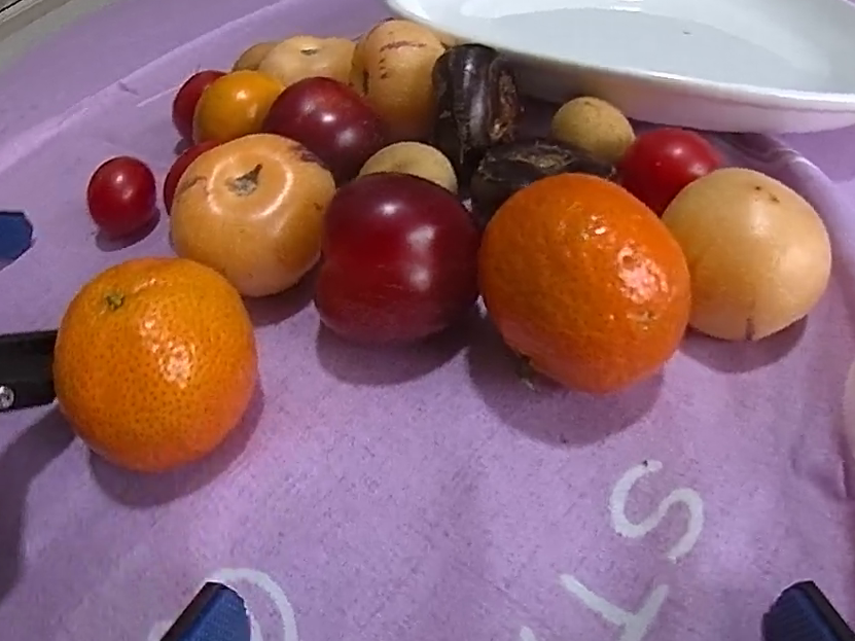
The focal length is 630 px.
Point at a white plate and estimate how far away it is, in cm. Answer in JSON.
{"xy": [680, 32], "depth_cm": 27.3}
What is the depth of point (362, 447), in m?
0.138
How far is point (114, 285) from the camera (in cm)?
11.2
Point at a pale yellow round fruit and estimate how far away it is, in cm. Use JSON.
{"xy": [754, 246], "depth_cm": 13.6}
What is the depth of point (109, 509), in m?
0.127
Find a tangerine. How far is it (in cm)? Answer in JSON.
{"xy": [582, 278], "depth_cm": 11.5}
